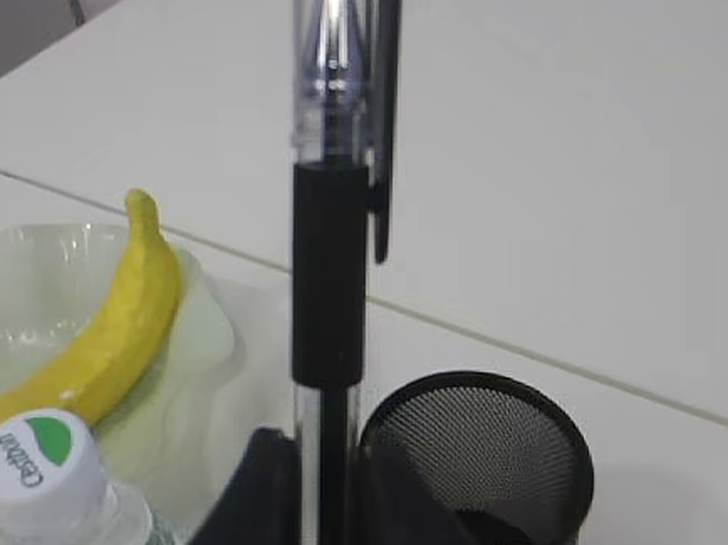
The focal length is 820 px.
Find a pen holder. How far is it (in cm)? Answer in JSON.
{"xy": [495, 450], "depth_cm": 34.9}
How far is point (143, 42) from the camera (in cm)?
82.0
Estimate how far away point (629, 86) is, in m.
0.668
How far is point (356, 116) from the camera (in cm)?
9.6
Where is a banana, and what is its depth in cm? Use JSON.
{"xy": [88, 378], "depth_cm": 43.9}
